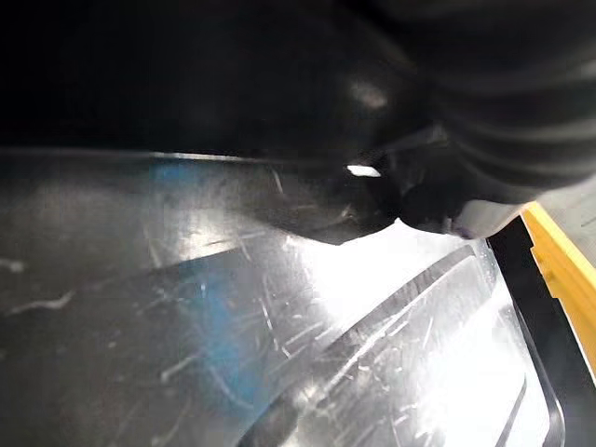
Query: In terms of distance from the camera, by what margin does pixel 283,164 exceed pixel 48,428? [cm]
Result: 4.8 centimetres
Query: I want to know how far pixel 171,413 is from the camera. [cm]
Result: 4.7 centimetres
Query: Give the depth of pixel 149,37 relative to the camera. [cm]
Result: 4.6 centimetres
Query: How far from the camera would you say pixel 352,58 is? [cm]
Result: 6.1 centimetres
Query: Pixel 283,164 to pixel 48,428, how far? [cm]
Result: 7.7 centimetres
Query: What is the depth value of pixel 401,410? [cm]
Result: 9.3 centimetres
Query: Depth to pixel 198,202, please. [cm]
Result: 6.6 centimetres
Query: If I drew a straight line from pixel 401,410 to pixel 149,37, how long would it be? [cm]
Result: 11.7 centimetres
